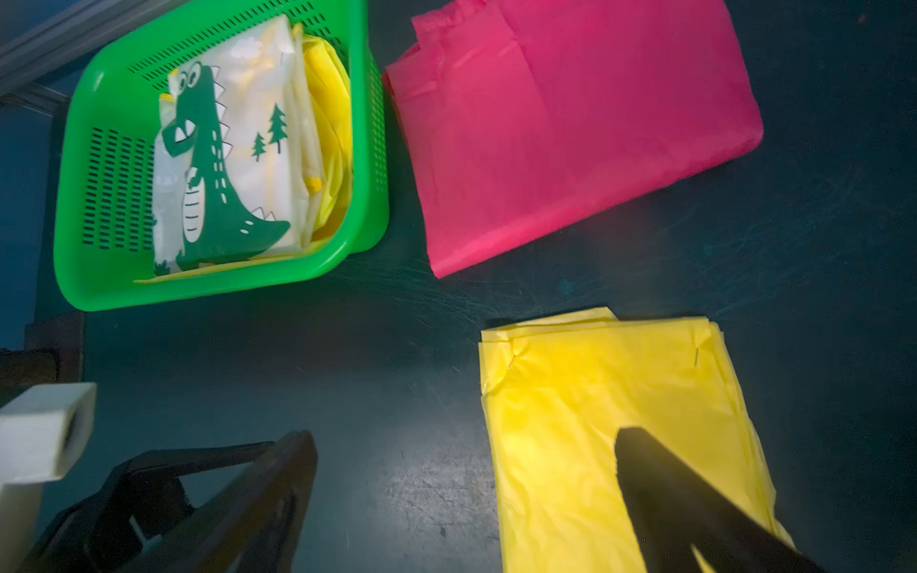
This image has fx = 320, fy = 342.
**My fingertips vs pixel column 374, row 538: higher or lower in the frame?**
The fingertips are higher in the frame.

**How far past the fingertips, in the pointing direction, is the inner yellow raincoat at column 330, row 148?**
Around 11.4 in forward.

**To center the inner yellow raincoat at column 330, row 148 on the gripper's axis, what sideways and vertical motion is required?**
Move the gripper 5.2 in to the left and 2.0 in up.

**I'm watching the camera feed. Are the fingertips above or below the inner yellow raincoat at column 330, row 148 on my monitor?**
In the frame, the fingertips are below the inner yellow raincoat at column 330, row 148.

